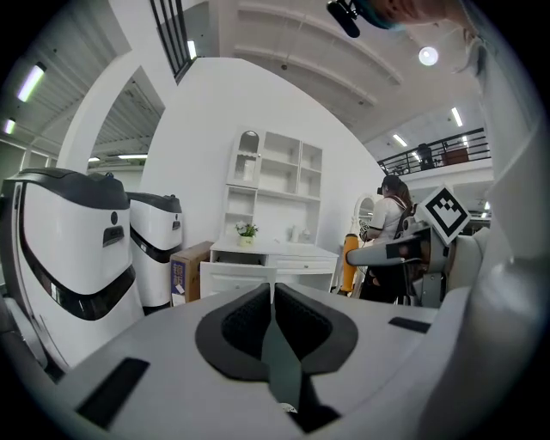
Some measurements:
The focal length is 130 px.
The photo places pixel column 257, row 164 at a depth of 119 centimeters.
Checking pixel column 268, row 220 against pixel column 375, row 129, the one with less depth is pixel column 268, row 220.
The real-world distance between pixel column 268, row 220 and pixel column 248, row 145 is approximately 83 centimeters.
